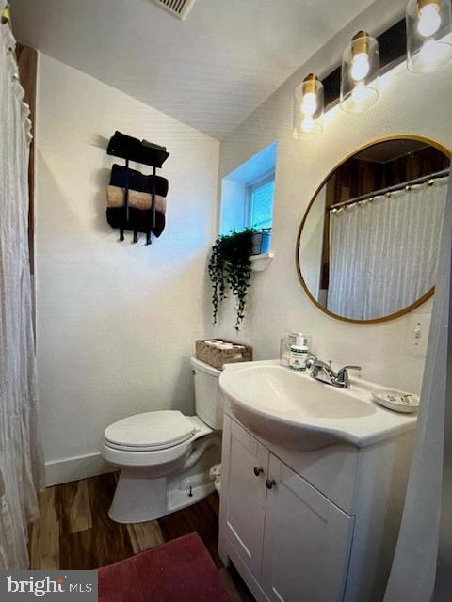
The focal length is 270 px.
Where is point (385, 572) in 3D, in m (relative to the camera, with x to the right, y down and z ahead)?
(0.43, 0.73, 0.71)

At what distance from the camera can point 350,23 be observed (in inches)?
41.1

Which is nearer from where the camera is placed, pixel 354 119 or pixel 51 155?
pixel 354 119

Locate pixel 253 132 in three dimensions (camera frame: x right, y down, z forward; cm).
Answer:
(17, -103, 162)

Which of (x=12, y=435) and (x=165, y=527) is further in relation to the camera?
(x=165, y=527)

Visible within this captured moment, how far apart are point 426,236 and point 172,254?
4.64 feet

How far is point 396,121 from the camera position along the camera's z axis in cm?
91

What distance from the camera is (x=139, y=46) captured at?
126 cm

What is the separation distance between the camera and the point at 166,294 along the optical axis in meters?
1.84

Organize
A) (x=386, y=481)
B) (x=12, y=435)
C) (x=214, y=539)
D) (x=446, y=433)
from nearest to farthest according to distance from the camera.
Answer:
(x=446, y=433) → (x=386, y=481) → (x=12, y=435) → (x=214, y=539)

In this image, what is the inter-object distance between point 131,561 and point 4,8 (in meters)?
1.97

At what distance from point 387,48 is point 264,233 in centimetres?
87

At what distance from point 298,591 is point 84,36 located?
2.33 m

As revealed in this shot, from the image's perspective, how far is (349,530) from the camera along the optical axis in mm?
631

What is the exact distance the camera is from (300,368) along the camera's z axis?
1.12m

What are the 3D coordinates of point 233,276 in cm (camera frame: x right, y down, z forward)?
(4, -16, 169)

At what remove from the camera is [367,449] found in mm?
625

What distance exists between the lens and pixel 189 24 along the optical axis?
1.13 meters

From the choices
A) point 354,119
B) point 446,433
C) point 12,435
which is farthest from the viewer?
point 354,119

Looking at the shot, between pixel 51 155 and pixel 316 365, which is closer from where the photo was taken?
pixel 316 365

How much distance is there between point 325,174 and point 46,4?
1.39 m

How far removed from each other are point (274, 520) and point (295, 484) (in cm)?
19

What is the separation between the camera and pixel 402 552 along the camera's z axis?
0.62 meters
